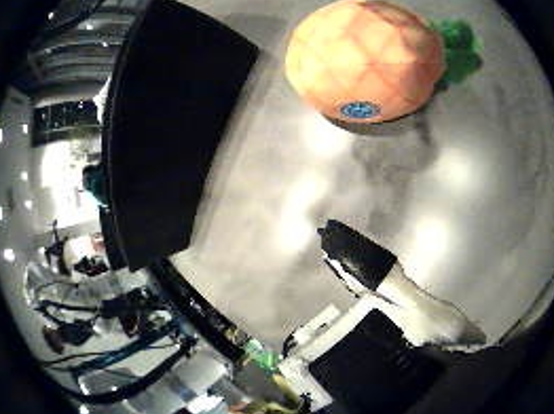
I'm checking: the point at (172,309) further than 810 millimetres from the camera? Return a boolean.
false

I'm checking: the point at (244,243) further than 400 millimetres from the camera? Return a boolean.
false

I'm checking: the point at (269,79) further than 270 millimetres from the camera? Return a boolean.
false

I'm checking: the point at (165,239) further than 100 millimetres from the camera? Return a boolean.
true

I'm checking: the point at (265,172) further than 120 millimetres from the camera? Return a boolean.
true

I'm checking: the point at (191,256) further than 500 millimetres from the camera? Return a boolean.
false

